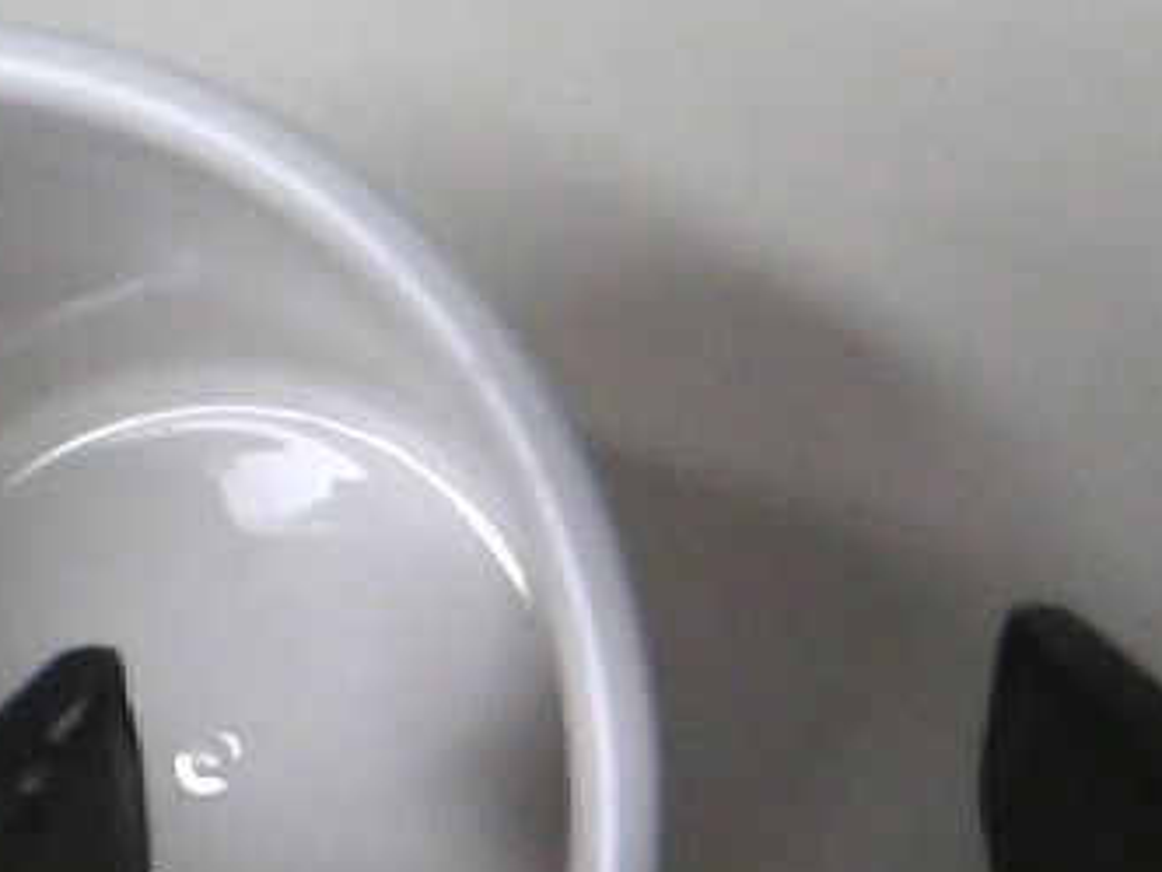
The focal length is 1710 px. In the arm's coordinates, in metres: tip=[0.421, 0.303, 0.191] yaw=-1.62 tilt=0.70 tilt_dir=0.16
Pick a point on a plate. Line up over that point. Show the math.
Plate: pixel (1020, 117)
Going straight down, the gripper lands at: (585, 758)
Offset right in the picture ≈ 0.040 m
Offset up in the picture ≈ 0.068 m
Picture right, in the arm's axes = (cos(yaw), sin(yaw)) = (cos(-1.62), sin(-1.62)) = (-0.049, -0.999)
Picture up, in the arm's axes = (-sin(yaw), cos(yaw)) = (0.999, -0.049)
Move = offset right · picture right + offset up · picture up = 0.040 · (-0.049, -0.999) + 0.068 · (0.999, -0.049) = (0.066, -0.043) m
New position = tip + move = (0.421, 0.303) + (0.066, -0.043) = (0.487, 0.260) m
Length of the move = √(0.066² + (-0.043)²) = 0.079 m
Lined up already (within 0.02 m)? 0.079 ≥ 0.02, so no
